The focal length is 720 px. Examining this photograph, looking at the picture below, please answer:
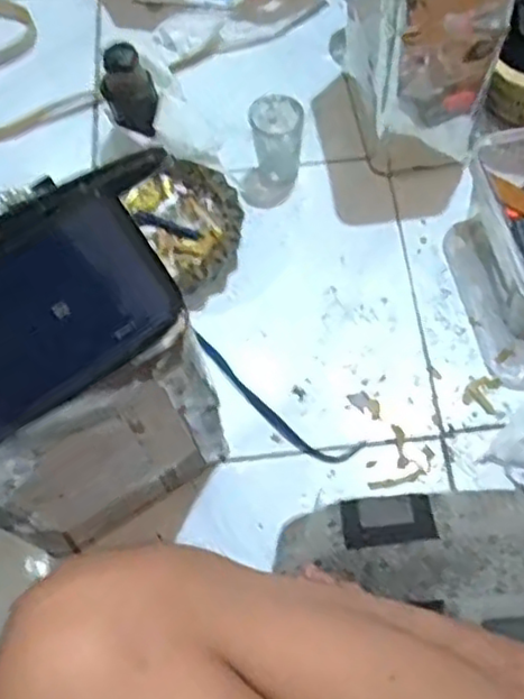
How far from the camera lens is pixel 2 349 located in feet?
1.217

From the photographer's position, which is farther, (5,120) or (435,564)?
(5,120)

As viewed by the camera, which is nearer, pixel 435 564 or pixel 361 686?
pixel 361 686

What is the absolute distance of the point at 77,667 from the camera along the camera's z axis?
12.42 inches

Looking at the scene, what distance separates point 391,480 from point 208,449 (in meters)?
0.149

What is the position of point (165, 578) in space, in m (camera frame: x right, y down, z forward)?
(-0.045, 0.108, 0.354)

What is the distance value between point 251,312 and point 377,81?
23.5cm

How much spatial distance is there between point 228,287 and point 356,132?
0.740ft

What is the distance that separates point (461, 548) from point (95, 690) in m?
0.300

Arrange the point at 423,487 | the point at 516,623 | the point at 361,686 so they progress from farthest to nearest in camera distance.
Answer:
the point at 423,487
the point at 516,623
the point at 361,686

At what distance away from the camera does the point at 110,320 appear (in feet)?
1.260

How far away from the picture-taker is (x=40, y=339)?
376 mm

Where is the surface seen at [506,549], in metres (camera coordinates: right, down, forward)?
(0.176, 0.144, 0.523)

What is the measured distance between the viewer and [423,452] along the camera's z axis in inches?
23.37

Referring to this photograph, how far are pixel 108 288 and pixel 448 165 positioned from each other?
0.449m

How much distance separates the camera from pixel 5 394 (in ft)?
1.231

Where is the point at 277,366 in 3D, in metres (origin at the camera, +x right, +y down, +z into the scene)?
(0.014, 0.014, 0.637)

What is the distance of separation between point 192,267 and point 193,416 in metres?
0.172

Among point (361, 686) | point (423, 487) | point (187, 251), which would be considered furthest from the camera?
point (187, 251)

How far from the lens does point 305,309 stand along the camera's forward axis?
65.3 centimetres

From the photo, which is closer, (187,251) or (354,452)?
(354,452)

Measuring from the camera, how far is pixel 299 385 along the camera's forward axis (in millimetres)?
628

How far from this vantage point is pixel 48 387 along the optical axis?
38.2cm
